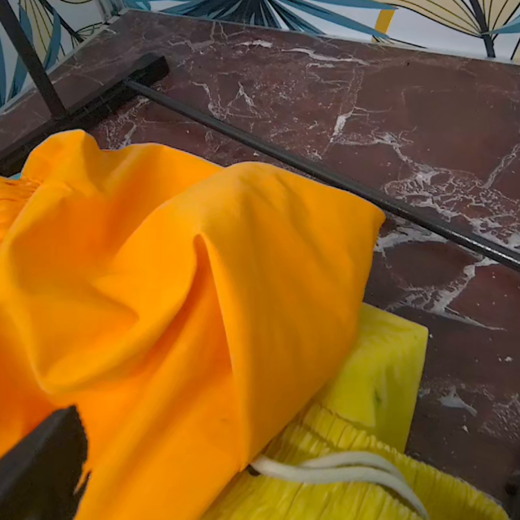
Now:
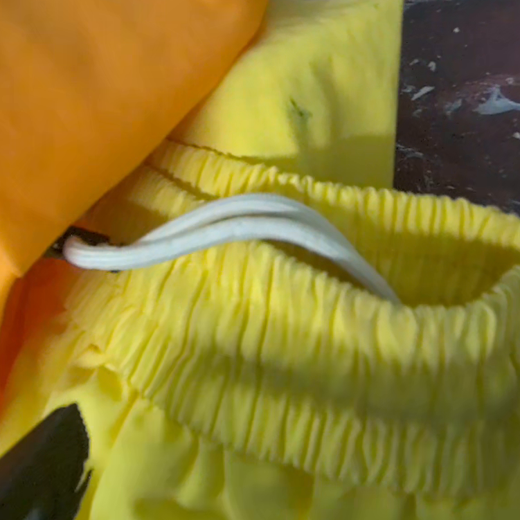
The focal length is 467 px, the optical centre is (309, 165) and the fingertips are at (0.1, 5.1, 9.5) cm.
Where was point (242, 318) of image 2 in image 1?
out of view
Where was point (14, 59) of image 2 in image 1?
[277, 348]
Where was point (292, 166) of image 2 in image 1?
[371, 433]
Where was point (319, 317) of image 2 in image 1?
out of view
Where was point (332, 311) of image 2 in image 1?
out of view
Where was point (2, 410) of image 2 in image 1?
out of view
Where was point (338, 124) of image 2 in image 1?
[391, 408]
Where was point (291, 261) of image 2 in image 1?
[397, 501]
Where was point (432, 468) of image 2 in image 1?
out of view
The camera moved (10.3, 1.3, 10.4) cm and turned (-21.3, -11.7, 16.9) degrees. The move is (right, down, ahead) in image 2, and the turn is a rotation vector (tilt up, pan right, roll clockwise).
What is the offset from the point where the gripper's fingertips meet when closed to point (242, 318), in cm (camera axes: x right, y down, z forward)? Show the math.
Same point in image 1: out of view, so can't triangulate
Depth ≈ 10.1 cm
Right of the camera ≈ -1.5 cm
Down from the camera ≈ 3.1 cm
Offset = (right, down, depth) − fingertips = (-1.5, 3.1, 10.1) − (0.1, 5.1, 9.5) = (-1.6, -2.0, 0.6) cm
Would the fingertips close on that exact spot? maybe
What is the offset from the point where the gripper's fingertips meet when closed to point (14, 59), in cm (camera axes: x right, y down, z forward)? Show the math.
Same point in image 1: (277, 348)
Lens distortion: small
With the camera's turn undone = (277, 348) rotated by (21.3, 11.7, -16.9) degrees = (398, 156)
Parallax in x = 398 − 14 = 384 px
Pixels from centre = 398 − 309 = 89 px
Depth = (focal length × move right − pixels from centre × move ahead) / parallax = (467 × 10.3 − 89 × 10.4) / 384 = (4810.1 − 925.6) / 384 = 3884.5 / 384 = 10.1 cm
Right of the camera ≈ -6.4 cm
Down from the camera ≈ -2.1 cm
Offset = (right, down, depth) − fingertips = (-6.4, -2.1, 10.1) − (0.1, 5.1, 9.5) = (-6.5, -7.2, 0.6) cm
Would the fingertips close on that exact spot? no
